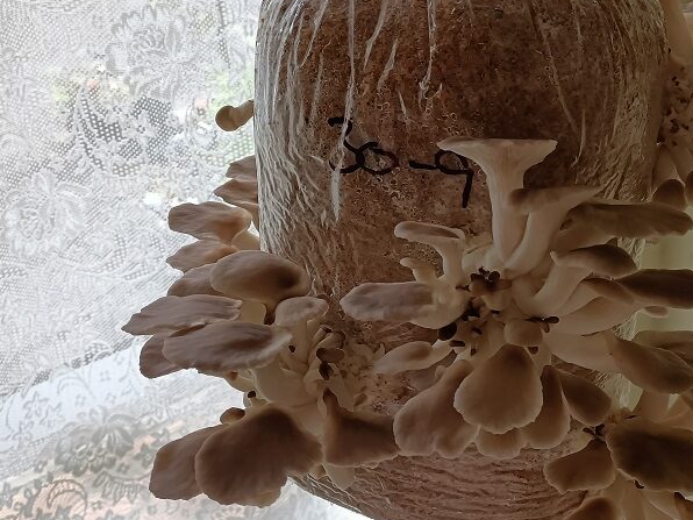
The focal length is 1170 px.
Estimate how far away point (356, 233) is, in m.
0.573
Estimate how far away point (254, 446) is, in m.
0.490
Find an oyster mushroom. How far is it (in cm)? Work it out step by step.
Pixel: (226, 347)
Edge pixels: (163, 350), (290, 341)
Span in pixels = sqrt((290 - 163)^2 + (350 - 341)^2) = 127 px
True span: about 5.2 cm
Distance = focal length * true span / span in pixels = 1170 * 5.2 / 127 = 47.9 cm
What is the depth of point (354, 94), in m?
0.547
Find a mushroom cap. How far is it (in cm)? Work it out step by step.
Pixel: (255, 456)
Edge pixels: (197, 479), (311, 435)
Span in pixels = sqrt((311 - 197)^2 + (479 - 435)^2) = 122 px
True span: about 5.1 cm
Distance = focal length * true span / span in pixels = 1170 * 5.1 / 122 = 48.9 cm
